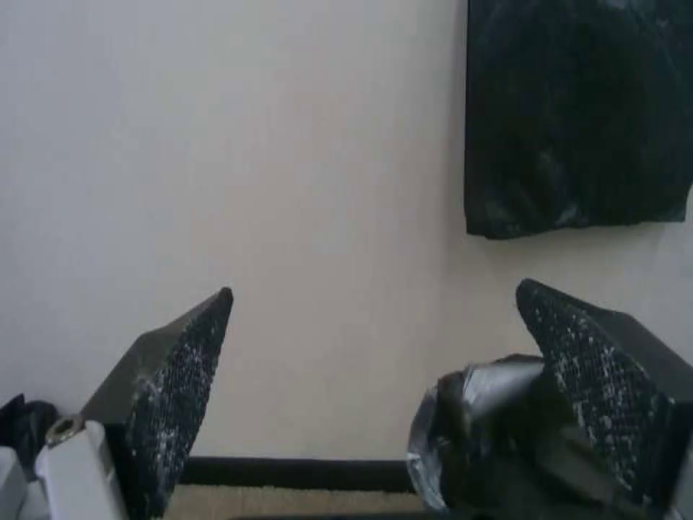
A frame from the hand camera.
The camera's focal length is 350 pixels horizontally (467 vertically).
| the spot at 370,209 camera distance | 20.5 inches |
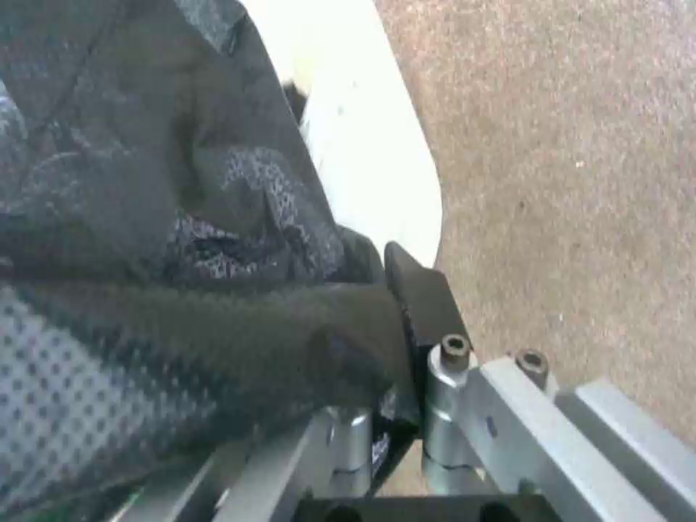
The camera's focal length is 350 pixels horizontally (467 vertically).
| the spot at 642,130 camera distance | 11.8 inches |
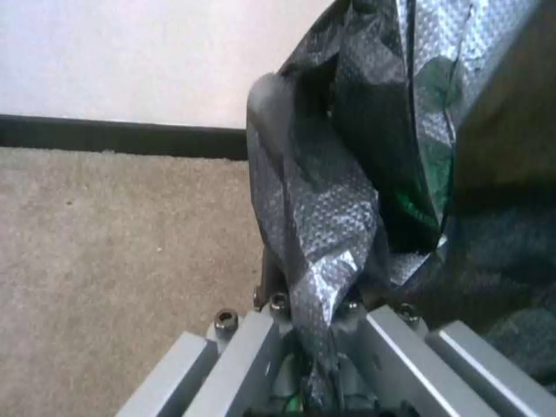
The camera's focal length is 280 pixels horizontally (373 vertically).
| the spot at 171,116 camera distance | 20.8 inches |
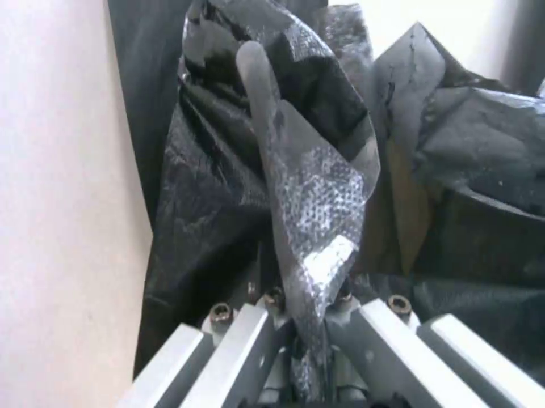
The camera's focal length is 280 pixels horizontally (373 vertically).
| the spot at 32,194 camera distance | 12.6 inches |
